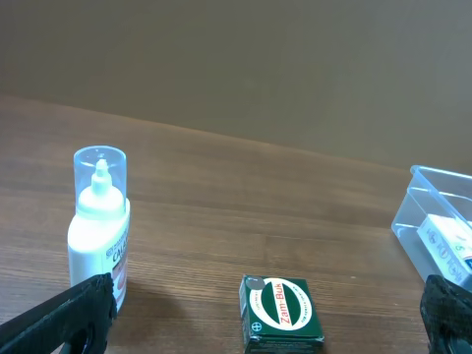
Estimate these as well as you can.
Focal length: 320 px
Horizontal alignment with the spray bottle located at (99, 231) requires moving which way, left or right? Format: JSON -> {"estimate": "left"}
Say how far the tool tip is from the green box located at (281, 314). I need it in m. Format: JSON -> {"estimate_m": 0.184}
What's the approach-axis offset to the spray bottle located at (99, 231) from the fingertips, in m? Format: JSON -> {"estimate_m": 0.090}
